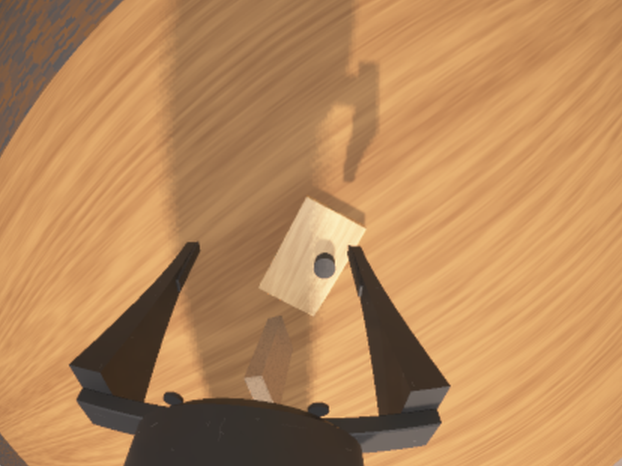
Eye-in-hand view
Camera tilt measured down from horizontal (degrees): 77°
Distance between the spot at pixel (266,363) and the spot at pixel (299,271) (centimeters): 7 cm
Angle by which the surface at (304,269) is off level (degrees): 0°
